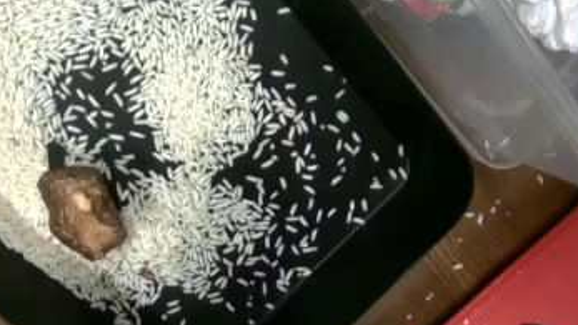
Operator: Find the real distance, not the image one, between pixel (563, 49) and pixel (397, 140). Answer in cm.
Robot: 9.8 centimeters
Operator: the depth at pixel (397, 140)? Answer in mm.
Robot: 279 millimeters
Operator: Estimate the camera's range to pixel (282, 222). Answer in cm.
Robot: 27.1 centimeters
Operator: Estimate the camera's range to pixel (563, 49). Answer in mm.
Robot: 285 millimeters
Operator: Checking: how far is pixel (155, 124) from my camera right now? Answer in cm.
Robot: 24.2 centimeters
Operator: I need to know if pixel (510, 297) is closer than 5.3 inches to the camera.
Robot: no
